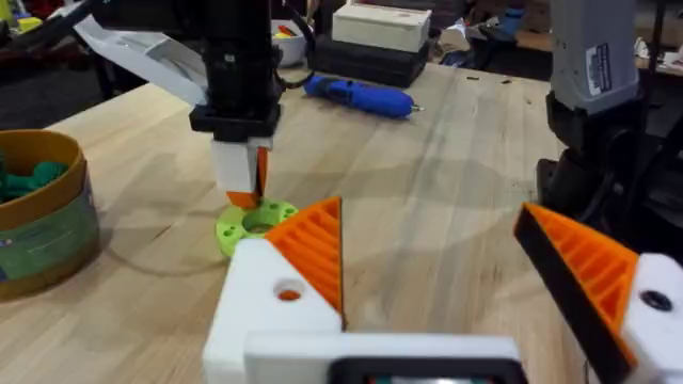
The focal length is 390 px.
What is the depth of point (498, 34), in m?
1.532
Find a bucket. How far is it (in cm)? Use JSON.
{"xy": [44, 213], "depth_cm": 30.9}
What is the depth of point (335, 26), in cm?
80.2
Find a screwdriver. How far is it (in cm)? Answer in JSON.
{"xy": [358, 96], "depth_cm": 66.8}
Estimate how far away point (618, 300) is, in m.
0.153
